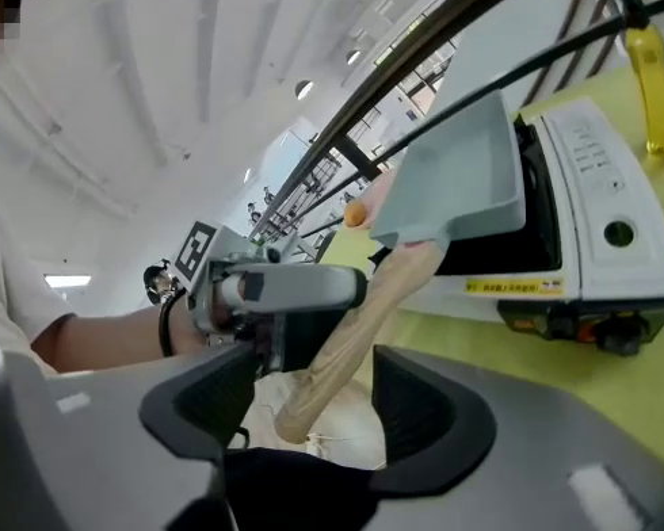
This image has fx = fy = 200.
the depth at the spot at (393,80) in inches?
16.8 in
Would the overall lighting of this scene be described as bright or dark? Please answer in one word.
Bright
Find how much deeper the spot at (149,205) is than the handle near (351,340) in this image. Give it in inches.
124.9 in
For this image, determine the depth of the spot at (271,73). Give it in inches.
150.0 in
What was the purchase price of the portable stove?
The purchase price of the stove cannot be determined from the photo.
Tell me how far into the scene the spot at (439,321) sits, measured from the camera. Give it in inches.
9.7 in
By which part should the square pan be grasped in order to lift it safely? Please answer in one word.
Handle
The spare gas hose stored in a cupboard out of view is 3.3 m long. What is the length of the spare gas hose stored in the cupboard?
It is 3.3 m long.
